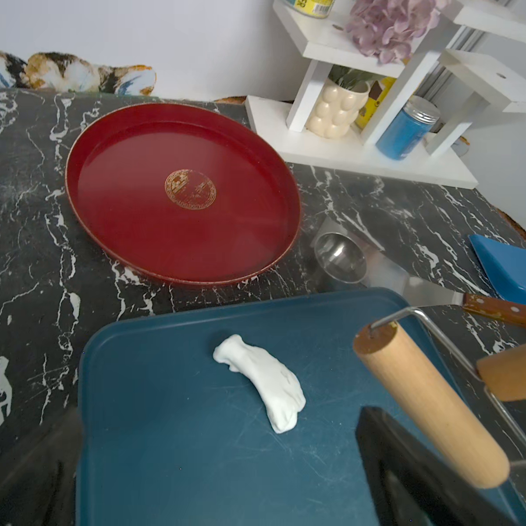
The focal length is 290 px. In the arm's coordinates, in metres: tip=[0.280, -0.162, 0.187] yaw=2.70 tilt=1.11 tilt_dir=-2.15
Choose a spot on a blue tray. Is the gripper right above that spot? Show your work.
Blue tray: pixel (185, 455)
Spot straight below the gripper: (163, 457)
Offset right in the image: about 0.017 m
Offset up in the image: about 0.001 m
Image right, in the arm's axes = (cos(yaw), sin(yaw)) = (cos(2.70), sin(2.70)) = (-0.904, 0.427)
Image up, in the arm's axes = (-sin(yaw), cos(yaw)) = (-0.427, -0.904)
Move = offset right * image right + offset up * image up = 0.017 * (-0.904, 0.427) + 0.001 * (-0.427, -0.904) = (-0.016, 0.006) m
Target = tip + move = (0.280, -0.162) + (-0.016, 0.006) = (0.264, -0.156) m
Distance to move = sqrt((-0.016)^2 + 0.006^2) = 0.017 m
Lined up (within 0.02 m)? 0.017 < 0.02, so yes
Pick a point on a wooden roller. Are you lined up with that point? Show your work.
Wooden roller: pixel (386, 349)
Spot straight below the gripper: (163, 457)
Offset right in the image: about 0.088 m
Offset up in the image: about 0.035 m
Image right, in the arm's axes = (cos(yaw), sin(yaw)) = (cos(2.70), sin(2.70)) = (-0.904, 0.427)
Image up, in the arm's axes = (-sin(yaw), cos(yaw)) = (-0.427, -0.904)
Move = offset right * image right + offset up * image up = 0.088 * (-0.904, 0.427) + 0.035 * (-0.427, -0.904) = (-0.094, 0.006) m
Target = tip + move = (0.280, -0.162) + (-0.094, 0.006) = (0.186, -0.156) m
Distance to move = sqrt((-0.094)^2 + 0.006^2) = 0.094 m
Lined up (within 0.02 m)? 0.094 >= 0.02, so no
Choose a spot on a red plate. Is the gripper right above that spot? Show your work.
Red plate: pixel (182, 190)
Spot straight below the gripper: (163, 457)
Offset right in the image: about -0.006 m, ignoring height (the point only appears right of the landing spot because of the viewpoint)
Offset up in the image: about 0.285 m
Image right, in the arm's axes = (cos(yaw), sin(yaw)) = (cos(2.70), sin(2.70)) = (-0.904, 0.427)
Image up, in the arm's axes = (-sin(yaw), cos(yaw)) = (-0.427, -0.904)
Move = offset right * image right + offset up * image up = -0.006 * (-0.904, 0.427) + 0.285 * (-0.427, -0.904) = (-0.116, -0.260) m
Target = tip + move = (0.280, -0.162) + (-0.116, -0.260) = (0.164, -0.422) m
Distance to move = sqrt((-0.116)^2 + (-0.260)^2) = 0.285 m
Lined up (within 0.02 m)? 0.285 >= 0.02, so no
